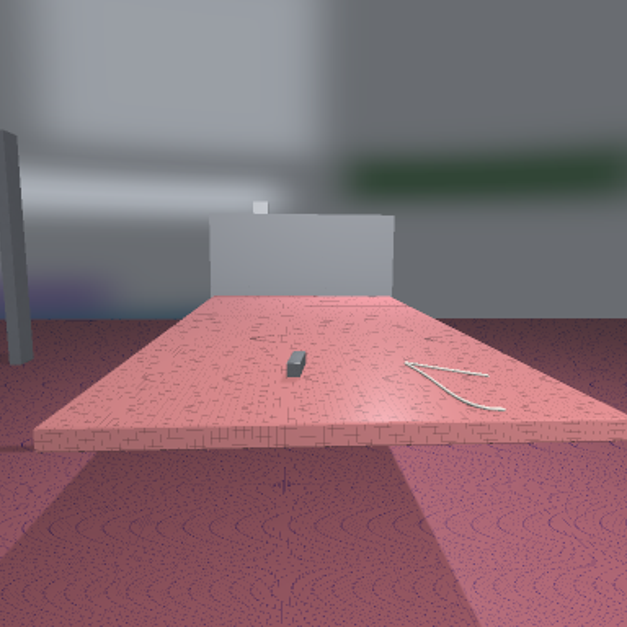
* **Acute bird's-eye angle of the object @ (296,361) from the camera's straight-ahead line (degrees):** 5
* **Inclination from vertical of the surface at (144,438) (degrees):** 0
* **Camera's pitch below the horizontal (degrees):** 8
